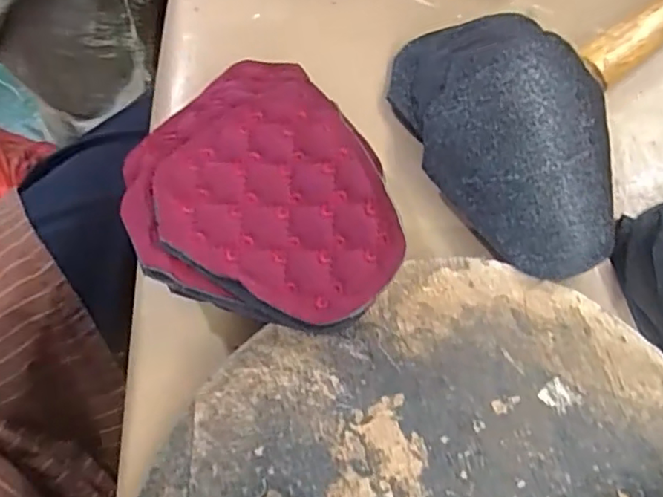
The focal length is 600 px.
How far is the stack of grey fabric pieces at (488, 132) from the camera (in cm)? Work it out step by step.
Opposite edges: (518, 14), (518, 270)
Physical size ~ 12.5 cm
Apparent size = 270 - 14 = 256 px
Distance = focal length * physical size / apparent size = 600 * 12.5 / 256 = 29.3 cm
